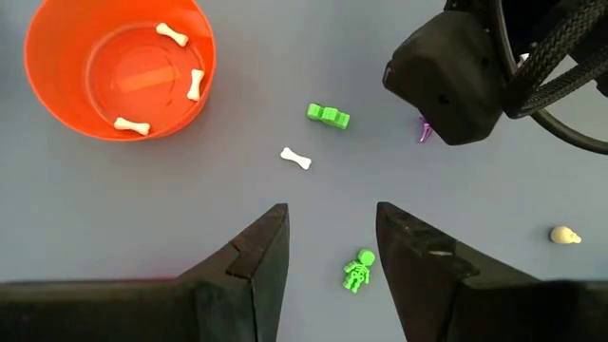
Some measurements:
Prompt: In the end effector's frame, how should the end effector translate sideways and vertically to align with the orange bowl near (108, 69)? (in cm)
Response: left by 16.2 centimetres, then up by 4.4 centimetres

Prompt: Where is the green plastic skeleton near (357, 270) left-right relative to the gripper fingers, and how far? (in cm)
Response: right by 3.3 centimetres

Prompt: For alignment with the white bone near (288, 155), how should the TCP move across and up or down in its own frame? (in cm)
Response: left by 2.3 centimetres, then down by 2.3 centimetres

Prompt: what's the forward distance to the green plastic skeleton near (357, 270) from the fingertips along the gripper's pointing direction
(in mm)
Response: 106 millimetres

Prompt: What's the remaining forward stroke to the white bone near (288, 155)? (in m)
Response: 0.146 metres

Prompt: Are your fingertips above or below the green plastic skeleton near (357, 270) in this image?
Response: above

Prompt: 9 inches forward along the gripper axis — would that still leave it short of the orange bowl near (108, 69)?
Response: no

